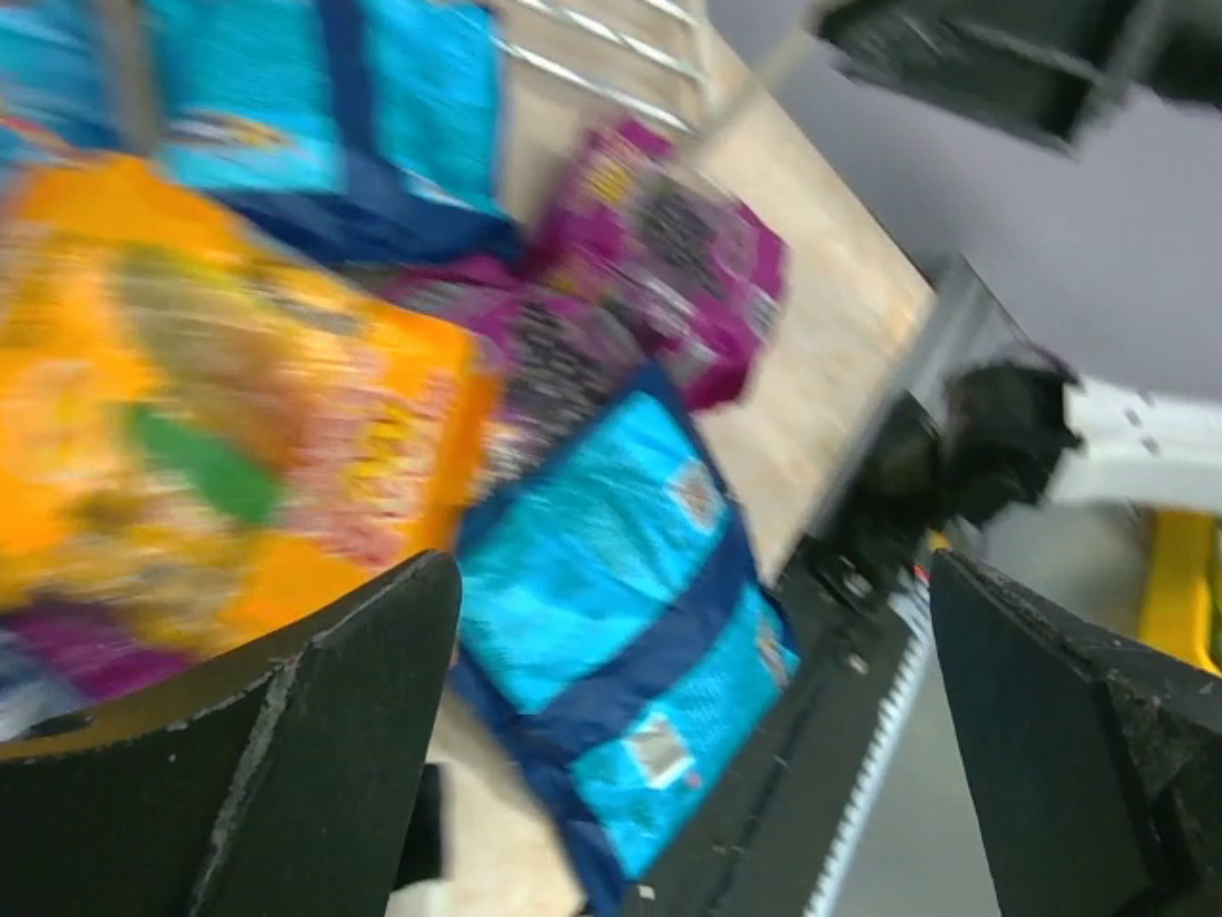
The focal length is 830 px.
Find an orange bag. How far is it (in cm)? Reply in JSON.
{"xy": [174, 425], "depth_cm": 25.4}
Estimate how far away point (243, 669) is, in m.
0.09
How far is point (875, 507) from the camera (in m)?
0.58
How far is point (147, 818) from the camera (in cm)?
6.4
